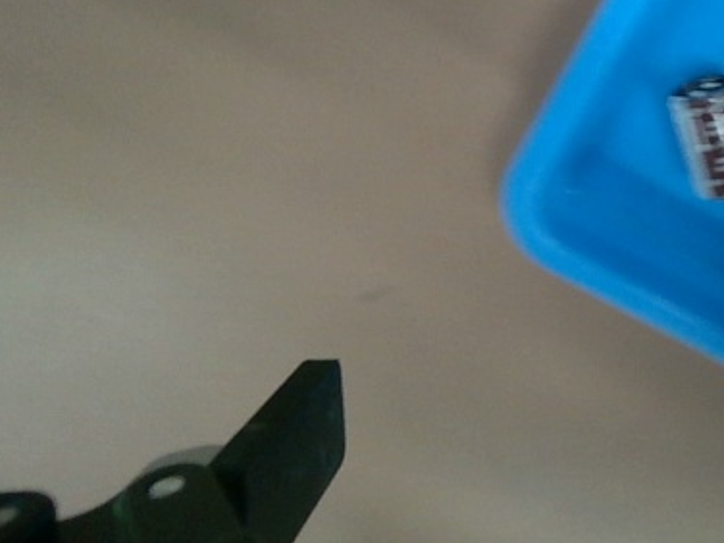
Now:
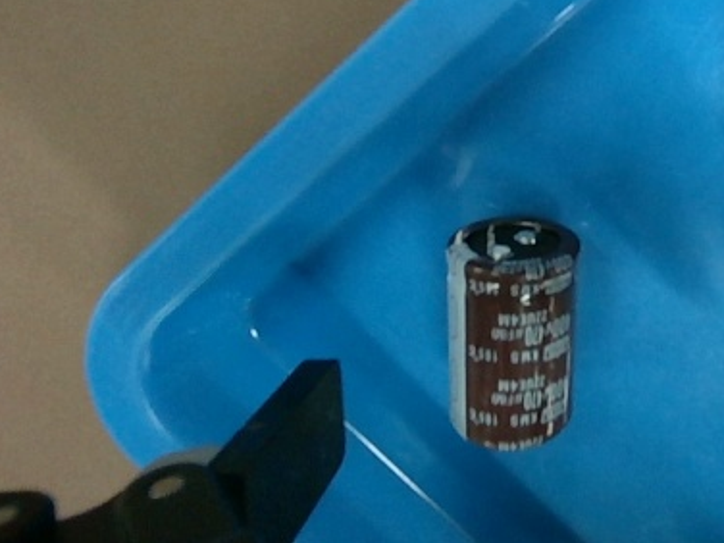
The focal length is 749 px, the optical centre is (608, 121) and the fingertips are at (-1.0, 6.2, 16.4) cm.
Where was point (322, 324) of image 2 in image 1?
[609, 174]
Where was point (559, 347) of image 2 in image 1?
out of view
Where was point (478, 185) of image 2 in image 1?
[672, 69]
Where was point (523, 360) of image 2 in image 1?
out of view
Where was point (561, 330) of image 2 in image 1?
out of view
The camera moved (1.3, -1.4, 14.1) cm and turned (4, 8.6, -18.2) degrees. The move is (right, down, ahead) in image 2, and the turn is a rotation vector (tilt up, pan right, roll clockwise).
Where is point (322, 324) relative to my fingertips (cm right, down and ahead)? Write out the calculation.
In image 1: (609, 174)
Lens distortion: small
With the camera's turn undone = (609, 174) rotated by (-4, -8.6, 18.2) degrees = (472, 207)
Shift in x = 472 − 322 = 150 px
Pixels from centre = 472 − 608 = -136 px
Depth = (focal length × move right − pixels from centre × move ahead) ÷ shift = (749 × 1.3 − (-136) × 14.1) ÷ 150 = (973.7 − (-1917.6)) ÷ 150 = 2891.3 ÷ 150 = 19.3 cm
Right of the camera = (x − centre x) × depth ÷ focal length = (322 − 608) × 19.3 ÷ 749 = -7.4 cm
Down from the camera = (y − centre y) × depth ÷ focal length = (324 − 121) × 19.3 ÷ 749 = 5.2 cm
Offset = (right, down, depth) − fingertips = (-7.4, 5.2, 19.3) − (-1.0, 6.2, 16.4) = (-6.4, -1.0, 2.9) cm
Between the fingers? no
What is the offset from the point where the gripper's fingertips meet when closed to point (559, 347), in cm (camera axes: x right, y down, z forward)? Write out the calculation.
In image 1: out of view, so can't triangulate
Depth ≈ 16.4 cm
Right of the camera = (x − centre x) × depth ÷ focal length = (559 − 608) × 16.4 ÷ 749 = -1.1 cm
Down from the camera = (y − centre y) × depth ÷ focal length = (347 − 121) × 16.4 ÷ 749 = 4.9 cm
Offset = (right, down, depth) − fingertips = (-1.1, 4.9, 16.4) − (-1.0, 6.2, 16.4) = (-0.1, -1.3, 0.0) cm
Between the fingers? maybe
